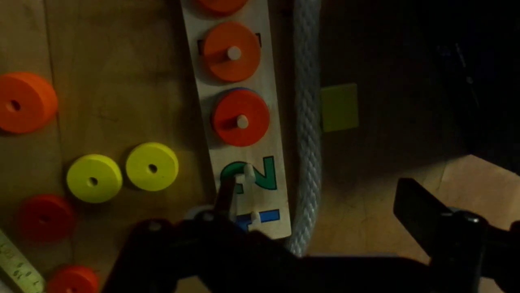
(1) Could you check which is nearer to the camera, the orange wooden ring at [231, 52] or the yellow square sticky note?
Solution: the orange wooden ring
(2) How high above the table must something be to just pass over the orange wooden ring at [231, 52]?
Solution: 0.9in
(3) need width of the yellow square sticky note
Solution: 1.1in
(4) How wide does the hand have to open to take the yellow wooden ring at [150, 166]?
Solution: 1.4in
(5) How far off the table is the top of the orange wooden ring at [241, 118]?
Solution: 1.5in
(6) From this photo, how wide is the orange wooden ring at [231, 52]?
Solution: 1.4in
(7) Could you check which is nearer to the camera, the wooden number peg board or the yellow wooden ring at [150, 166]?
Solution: the wooden number peg board
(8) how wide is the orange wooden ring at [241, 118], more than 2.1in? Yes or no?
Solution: no
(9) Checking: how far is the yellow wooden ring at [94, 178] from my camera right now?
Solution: 8.5in
